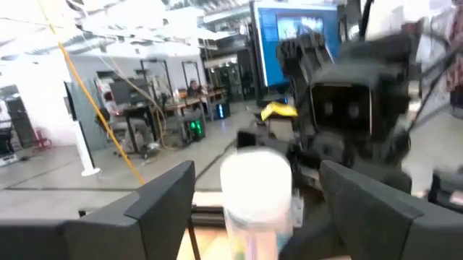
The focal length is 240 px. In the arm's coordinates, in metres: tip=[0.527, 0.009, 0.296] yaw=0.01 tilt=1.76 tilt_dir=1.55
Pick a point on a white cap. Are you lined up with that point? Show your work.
White cap: pixel (256, 168)
Spot straight below the gripper: (255, 173)
Offset right in the image ≈ 0.002 m
Offset up in the image ≈ 0.004 m
Image right, in the arm's axes = (cos(yaw), sin(yaw)) = (cos(0.01), sin(0.01)) = (1.000, 0.010)
Image up, in the arm's axes = (-sin(yaw), cos(yaw)) = (-0.010, 1.000)
Move = offset right × image right + offset up × image up = 0.002 × (1.000, 0.010) + 0.004 × (-0.010, 1.000) = (0.002, 0.004) m
Target = tip + move = (0.527, 0.009) + (0.002, 0.004) = (0.529, 0.013) m
Length of the move = √(0.002² + 0.004²) = 0.004 m
Lined up (within 0.02 m)? 0.004 < 0.02, so yes
